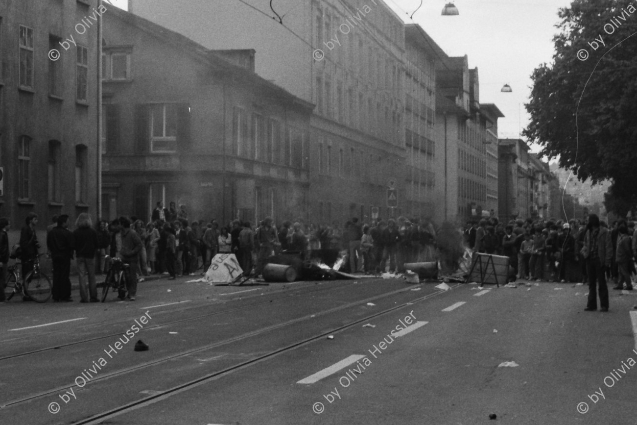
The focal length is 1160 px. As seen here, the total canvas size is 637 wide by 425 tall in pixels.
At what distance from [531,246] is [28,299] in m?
14.9

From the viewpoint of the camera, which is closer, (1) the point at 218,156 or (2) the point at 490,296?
(2) the point at 490,296

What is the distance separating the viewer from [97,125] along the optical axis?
122 ft

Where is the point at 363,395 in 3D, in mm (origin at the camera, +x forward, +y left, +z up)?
(9662, -372, -1519)

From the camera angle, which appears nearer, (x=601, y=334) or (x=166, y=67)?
(x=601, y=334)

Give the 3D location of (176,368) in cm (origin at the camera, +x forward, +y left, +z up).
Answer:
(1140, 138, -152)

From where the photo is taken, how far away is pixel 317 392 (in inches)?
384

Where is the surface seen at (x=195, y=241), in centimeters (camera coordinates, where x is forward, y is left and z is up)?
(3527, 373, -89)

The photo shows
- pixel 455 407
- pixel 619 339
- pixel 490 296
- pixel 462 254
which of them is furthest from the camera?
pixel 462 254

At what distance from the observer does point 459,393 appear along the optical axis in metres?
9.79

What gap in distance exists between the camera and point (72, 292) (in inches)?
1049

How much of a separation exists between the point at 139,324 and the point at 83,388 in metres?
6.42

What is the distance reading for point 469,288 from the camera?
28.0 m

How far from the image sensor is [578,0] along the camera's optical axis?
59.5 m

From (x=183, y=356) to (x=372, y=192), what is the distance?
2260 inches

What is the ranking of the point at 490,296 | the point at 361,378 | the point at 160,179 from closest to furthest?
the point at 361,378 → the point at 490,296 → the point at 160,179

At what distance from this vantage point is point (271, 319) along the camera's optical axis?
57.0 ft

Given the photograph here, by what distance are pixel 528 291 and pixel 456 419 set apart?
18461 millimetres

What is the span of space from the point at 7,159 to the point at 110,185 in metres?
14.3

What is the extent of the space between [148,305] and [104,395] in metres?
11.7

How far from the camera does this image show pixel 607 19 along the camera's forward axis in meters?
56.6

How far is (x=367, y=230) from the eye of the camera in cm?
3671

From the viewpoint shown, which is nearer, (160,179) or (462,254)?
(462,254)
